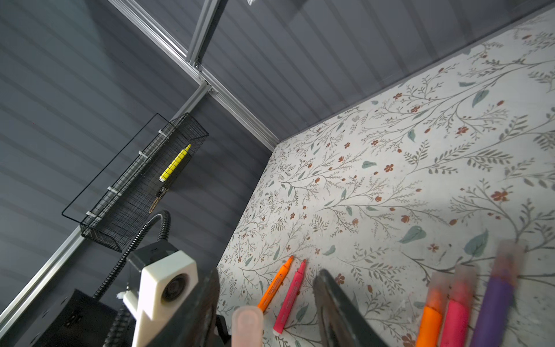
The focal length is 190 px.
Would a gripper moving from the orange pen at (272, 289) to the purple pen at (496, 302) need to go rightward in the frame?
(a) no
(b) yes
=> b
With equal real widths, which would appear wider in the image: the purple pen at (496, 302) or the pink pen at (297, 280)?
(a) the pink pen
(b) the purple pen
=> b
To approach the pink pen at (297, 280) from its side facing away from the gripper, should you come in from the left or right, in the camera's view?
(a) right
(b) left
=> a
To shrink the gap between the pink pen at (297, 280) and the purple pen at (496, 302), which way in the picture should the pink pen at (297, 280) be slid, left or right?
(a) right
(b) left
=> a
